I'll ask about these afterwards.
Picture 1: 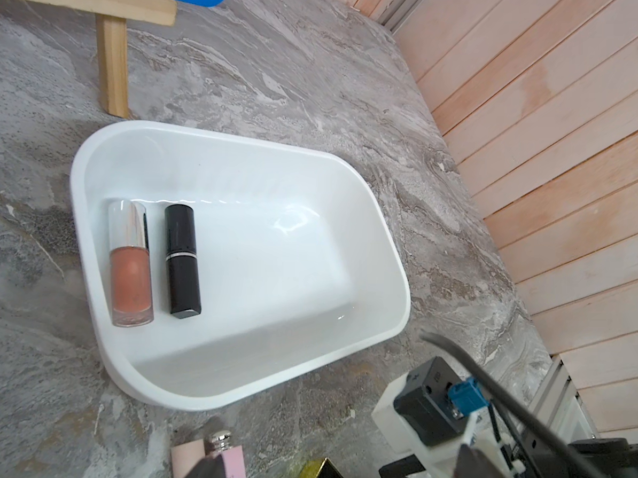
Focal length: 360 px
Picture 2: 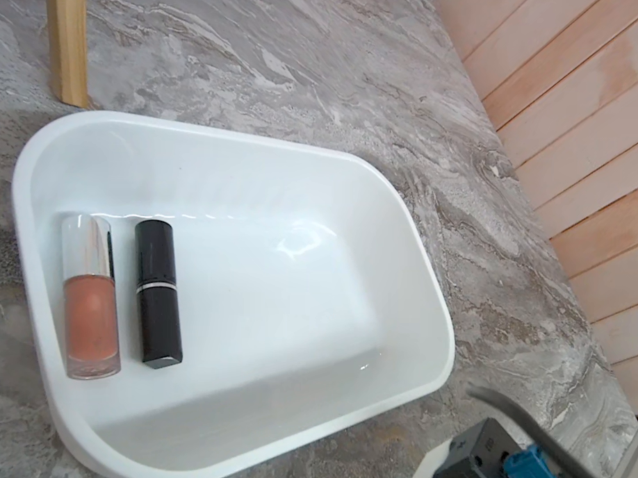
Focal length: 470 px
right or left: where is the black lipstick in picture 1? left
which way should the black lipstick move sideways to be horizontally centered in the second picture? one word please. right
